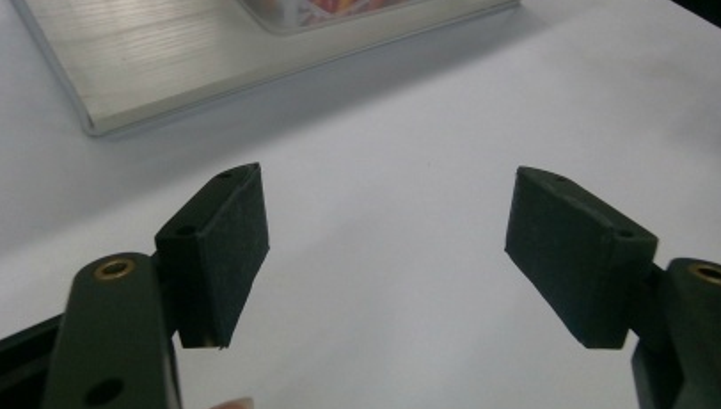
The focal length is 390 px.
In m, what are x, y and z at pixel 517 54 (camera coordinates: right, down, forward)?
(0.139, -0.132, 0.337)

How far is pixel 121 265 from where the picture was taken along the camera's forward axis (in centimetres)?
7.3

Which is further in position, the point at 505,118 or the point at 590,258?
the point at 505,118

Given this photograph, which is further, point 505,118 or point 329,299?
point 505,118

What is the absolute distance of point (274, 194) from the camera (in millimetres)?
211

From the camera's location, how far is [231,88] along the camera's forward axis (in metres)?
0.24

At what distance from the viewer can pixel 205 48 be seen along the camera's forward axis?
24.7 cm

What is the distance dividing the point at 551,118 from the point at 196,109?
25.5 cm

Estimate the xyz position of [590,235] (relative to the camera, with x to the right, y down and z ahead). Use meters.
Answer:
(0.047, 0.006, 0.079)

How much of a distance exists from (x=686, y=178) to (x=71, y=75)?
1.366 feet

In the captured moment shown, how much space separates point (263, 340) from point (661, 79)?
0.42 metres

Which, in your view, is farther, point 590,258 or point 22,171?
point 22,171

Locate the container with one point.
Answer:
(341, 2)

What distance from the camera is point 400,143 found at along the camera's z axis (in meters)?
0.25

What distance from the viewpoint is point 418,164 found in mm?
244

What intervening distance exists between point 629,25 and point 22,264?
1.812ft

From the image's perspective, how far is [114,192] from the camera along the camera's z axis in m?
0.19

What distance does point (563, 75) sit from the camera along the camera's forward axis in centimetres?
33.2
